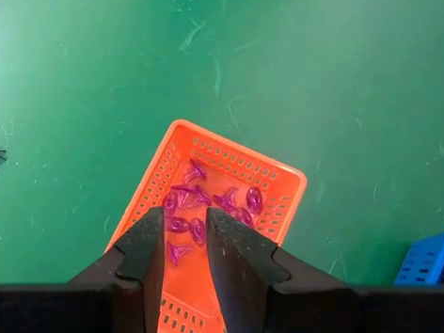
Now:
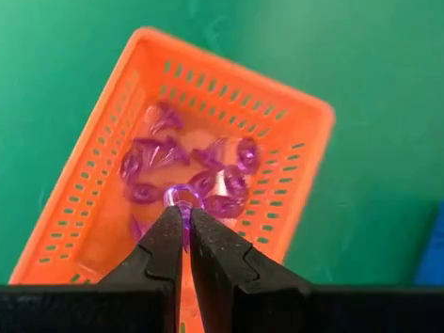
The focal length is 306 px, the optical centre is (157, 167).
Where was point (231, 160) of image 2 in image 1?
[242, 204]
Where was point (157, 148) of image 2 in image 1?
[188, 193]
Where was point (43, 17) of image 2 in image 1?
[112, 97]
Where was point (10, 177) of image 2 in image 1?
[86, 209]
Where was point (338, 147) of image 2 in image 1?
[326, 196]
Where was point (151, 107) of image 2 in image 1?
[185, 163]
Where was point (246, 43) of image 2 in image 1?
[257, 117]
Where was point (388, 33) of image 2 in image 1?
[370, 109]
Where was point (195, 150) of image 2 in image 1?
[214, 195]
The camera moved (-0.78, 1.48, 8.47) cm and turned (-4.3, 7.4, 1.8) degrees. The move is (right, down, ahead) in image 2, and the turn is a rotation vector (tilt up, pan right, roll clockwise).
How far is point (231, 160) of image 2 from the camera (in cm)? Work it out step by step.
Same point in image 1: (242, 204)
Lens distortion: small
Corrected for the turn = (242, 204) rotated by (4.3, -7.4, -1.8) degrees = (201, 178)
Shift in x = 201 - 231 = -30 px
Pixels from centre = 201 - 157 = 44 px
Depth = (focal length * move right - pixels from centre * move ahead) / shift = (306 * (-0.78) - 44 * 8.47) / (-30) = (-238.68 - 372.68) / (-30) = -611.36 / (-30) = 20.4 cm
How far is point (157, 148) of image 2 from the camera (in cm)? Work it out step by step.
Same point in image 1: (188, 193)
Lens distortion: small
Corrected for the turn = (188, 193) rotated by (4.3, -7.4, -1.8) degrees = (149, 170)
Shift in y = 170 - 148 = 22 px
Pixels from centre = 170 - 167 = 3 px
Depth = (focal length * move down - pixels from centre * move ahead) / shift = (306 * 1.48 - 3 * 8.47) / 22 = (452.88 - 25.41) / 22 = 427.47 / 22 = 19.4 cm
